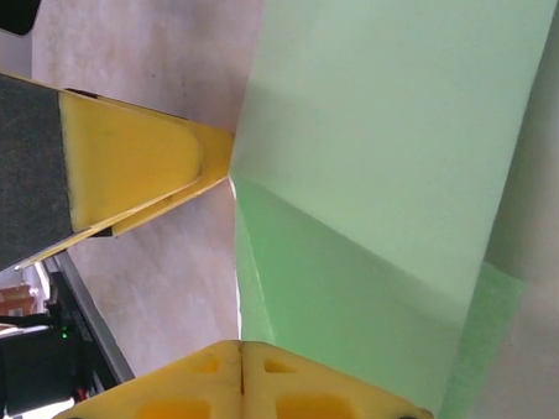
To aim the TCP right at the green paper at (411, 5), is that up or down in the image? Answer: Up.
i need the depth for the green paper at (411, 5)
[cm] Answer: 12.0 centimetres.
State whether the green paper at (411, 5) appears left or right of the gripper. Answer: Right.
